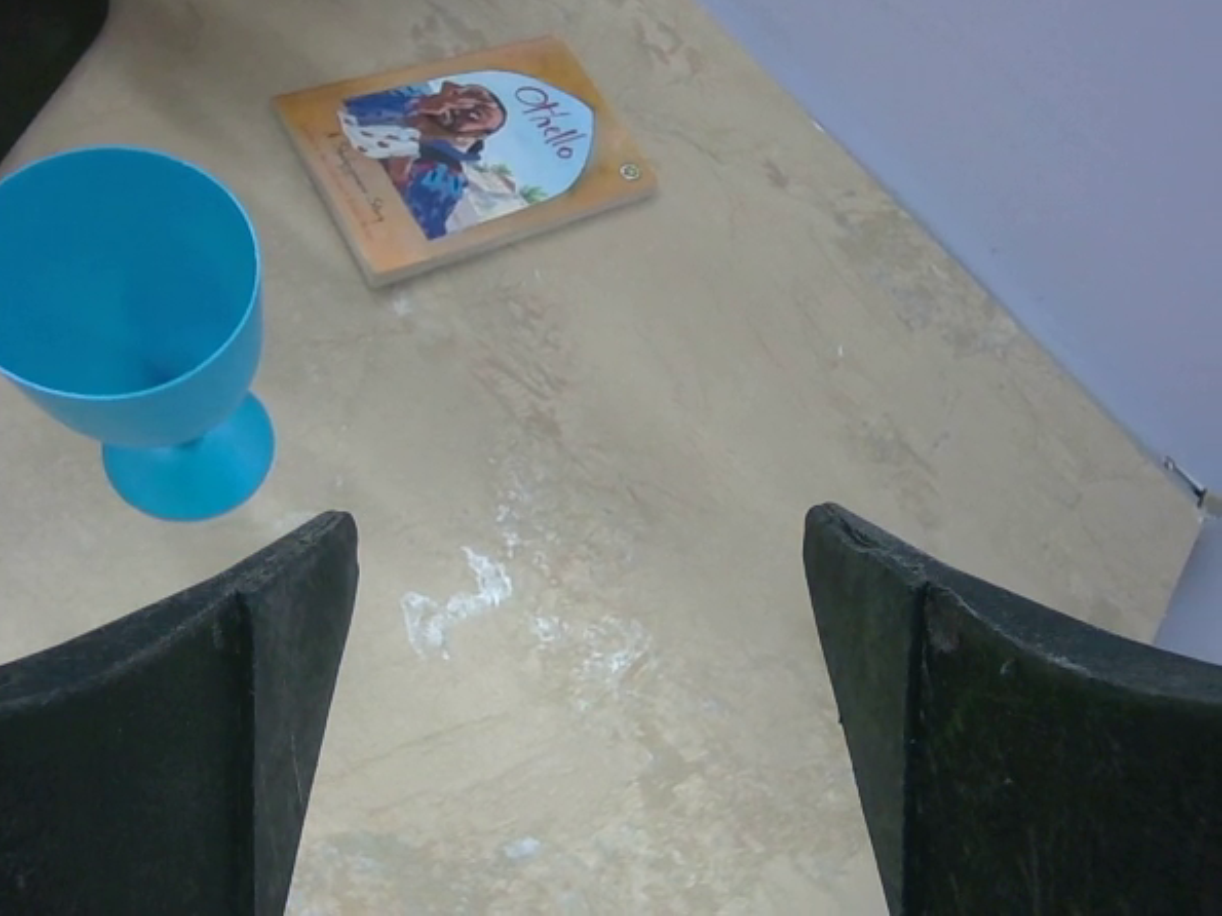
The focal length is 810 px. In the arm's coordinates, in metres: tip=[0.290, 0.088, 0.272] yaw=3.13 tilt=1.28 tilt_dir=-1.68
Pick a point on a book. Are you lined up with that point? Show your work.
Book: pixel (438, 161)
Spot straight below the gripper: (403, 660)
Gap right in the picture: about -0.004 m
Gap up in the picture: about 0.280 m
Picture right, in the arm's axes = (cos(yaw), sin(yaw)) = (cos(3.13), sin(3.13)) = (-1.000, 0.012)
Picture up, in the arm's axes = (-sin(yaw), cos(yaw)) = (-0.012, -1.000)
Move = gap right * picture right + gap up * picture up = -0.004 * (-1.000, 0.012) + 0.280 * (-0.012, -1.000) = (0.001, -0.280) m
New position = tip + move = (0.290, 0.088) + (0.001, -0.280) = (0.291, -0.192) m
Distance to move = sqrt(0.001^2 + (-0.280)^2) = 0.280 m
Lined up (within 0.02 m)? 0.280 >= 0.02, so no
